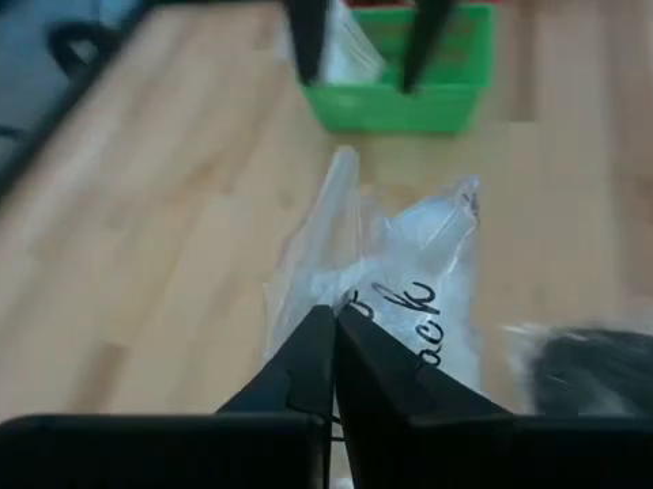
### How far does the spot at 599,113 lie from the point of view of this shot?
Approx. 373 mm.

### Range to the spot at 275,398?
Approx. 61 mm.

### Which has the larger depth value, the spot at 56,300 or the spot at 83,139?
The spot at 83,139.

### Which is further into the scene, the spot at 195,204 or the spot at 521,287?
The spot at 195,204.

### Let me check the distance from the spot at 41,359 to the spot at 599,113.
Approx. 482 mm.

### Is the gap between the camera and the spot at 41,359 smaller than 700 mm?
Yes.

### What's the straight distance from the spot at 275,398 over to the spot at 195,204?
Approx. 346 mm.

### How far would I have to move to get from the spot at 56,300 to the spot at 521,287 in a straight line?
Approx. 353 mm.

